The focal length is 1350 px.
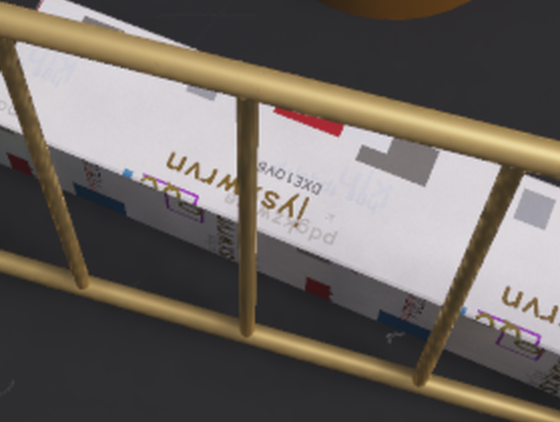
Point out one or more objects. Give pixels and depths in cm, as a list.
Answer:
- box (334,209): 39.4 cm

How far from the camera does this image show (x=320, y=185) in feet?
1.30

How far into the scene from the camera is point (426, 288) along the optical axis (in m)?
0.39

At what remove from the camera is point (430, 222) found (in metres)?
0.39

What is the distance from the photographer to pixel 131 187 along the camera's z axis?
1.326ft

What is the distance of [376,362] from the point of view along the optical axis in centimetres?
40.7

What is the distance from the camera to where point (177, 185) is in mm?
396

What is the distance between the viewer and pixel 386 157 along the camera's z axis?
401mm
